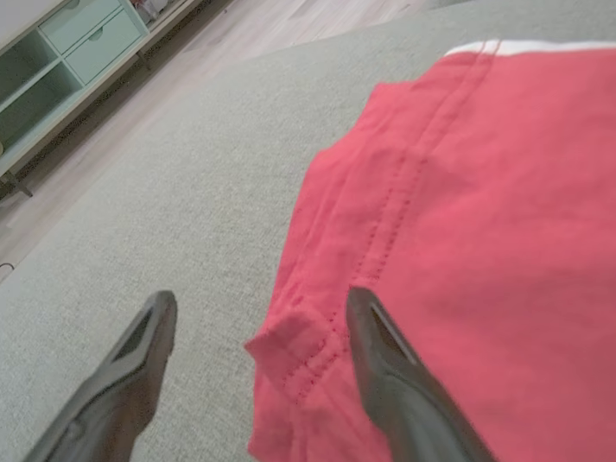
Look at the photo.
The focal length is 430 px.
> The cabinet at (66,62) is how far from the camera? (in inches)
About 70.8 inches
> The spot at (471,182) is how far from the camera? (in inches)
About 4.4 inches
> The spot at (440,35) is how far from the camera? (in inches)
About 11.4 inches
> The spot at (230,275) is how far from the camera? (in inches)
About 8.2 inches
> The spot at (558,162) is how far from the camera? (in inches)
About 4.2 inches
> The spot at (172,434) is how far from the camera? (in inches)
About 6.4 inches
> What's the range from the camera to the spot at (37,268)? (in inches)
About 13.4 inches
